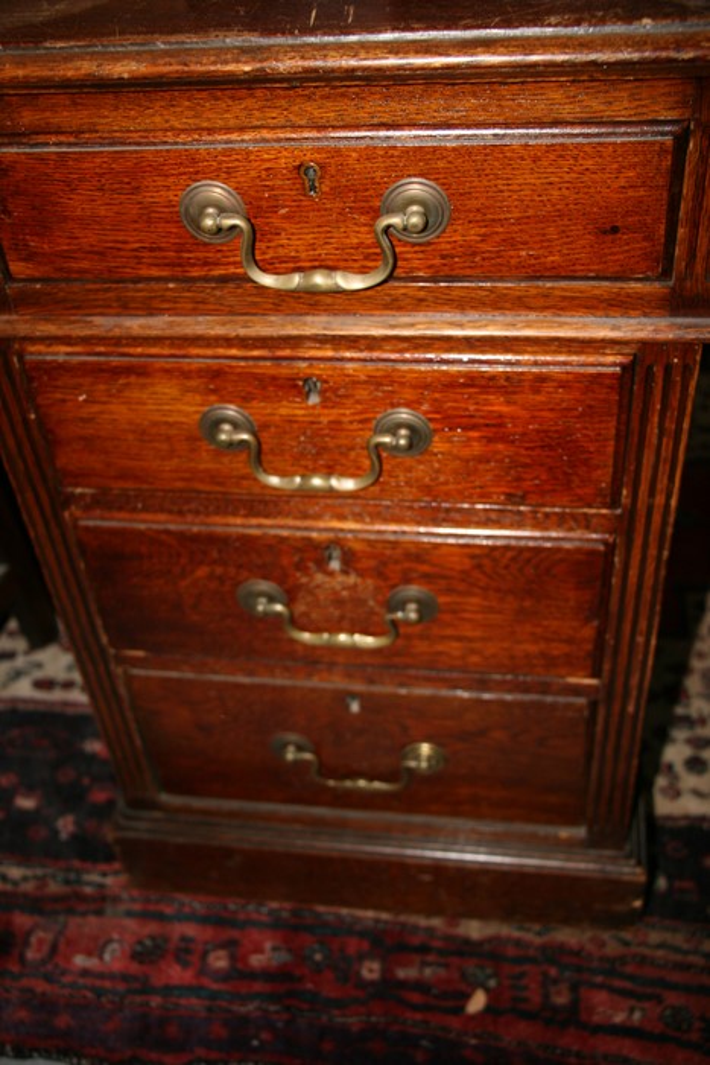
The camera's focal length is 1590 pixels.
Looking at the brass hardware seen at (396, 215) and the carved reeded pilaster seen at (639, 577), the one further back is the carved reeded pilaster.
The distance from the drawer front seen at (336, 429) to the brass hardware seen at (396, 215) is 15.7 cm.
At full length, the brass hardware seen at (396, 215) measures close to 14.2 cm.
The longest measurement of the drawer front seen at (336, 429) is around 35.3 cm.
